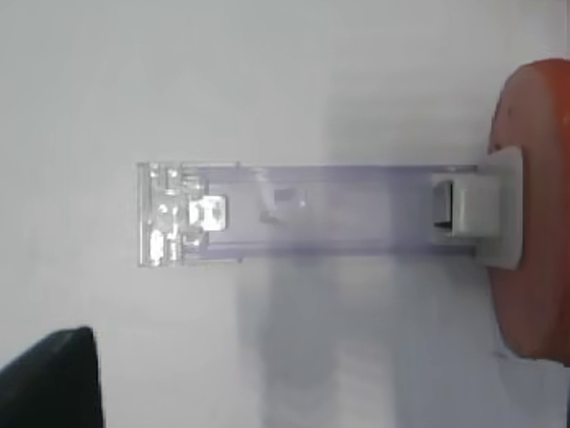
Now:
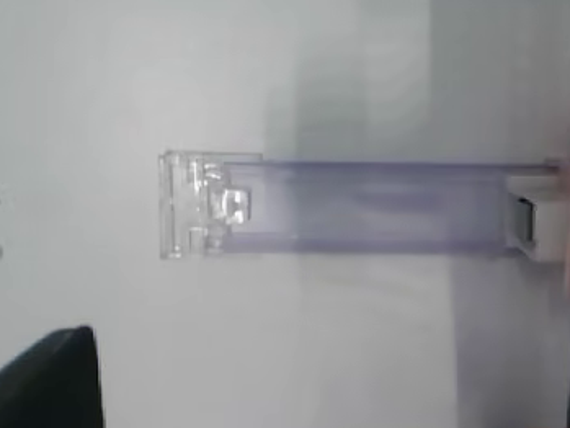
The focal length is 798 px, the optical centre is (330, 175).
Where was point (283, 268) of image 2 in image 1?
out of view
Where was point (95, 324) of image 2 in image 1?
[66, 28]
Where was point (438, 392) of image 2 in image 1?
[417, 97]
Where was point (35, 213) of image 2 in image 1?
out of view
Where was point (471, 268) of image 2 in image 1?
out of view
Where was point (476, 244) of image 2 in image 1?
out of view
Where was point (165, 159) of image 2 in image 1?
out of view
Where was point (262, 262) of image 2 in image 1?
out of view
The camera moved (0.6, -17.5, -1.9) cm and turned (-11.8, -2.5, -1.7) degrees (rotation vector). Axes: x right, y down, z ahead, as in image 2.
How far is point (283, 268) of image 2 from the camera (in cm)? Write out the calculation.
Match in image 1: out of view, so can't triangulate
Estimated depth ~ 30.2 cm
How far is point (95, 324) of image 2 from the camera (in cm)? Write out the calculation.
Match in image 1: (66, 28)
Lens distortion: small
Without the rotation = (66, 28) rotated by (11.8, 2.5, 1.7) degrees = (96, -156)
Shift in y = -156 - 324 = -480 px
Pixels from centre = -156 - 175 = -331 px
Depth = (focal length * move down - pixels from centre * move ahead) / shift = (798 * (-17.5) - (-331) * (-1.9)) / (-480) = (-13965 - 628.9) / (-480) = -14593.9 / (-480) = 30.4 cm
